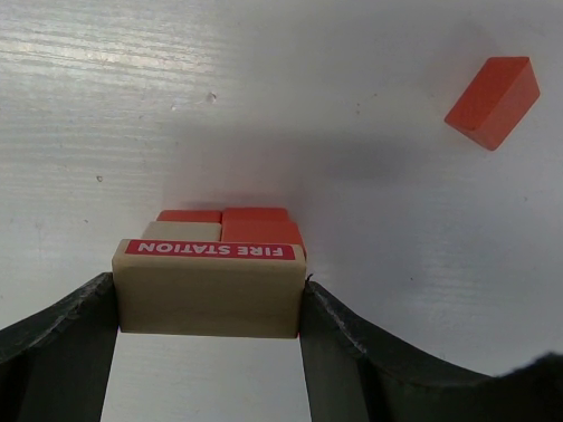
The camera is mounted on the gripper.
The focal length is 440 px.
Query: To slide the red block located at (496, 101) until it touches the tan block located at (220, 289), which way, left or right, must the red block located at (496, 101) be pushed as seen in the image?
Result: Left
Query: From the camera's perspective, if the gripper moves sideways to knock the red block located at (496, 101) aside, is the gripper side farthest from the red block located at (496, 101) its left or right?
Result: Left
Query: Suppose the image is rotated 180 degrees. Which of the tan block located at (220, 289) or the red block located at (496, 101) would end up nearer the bottom edge?
Result: The red block
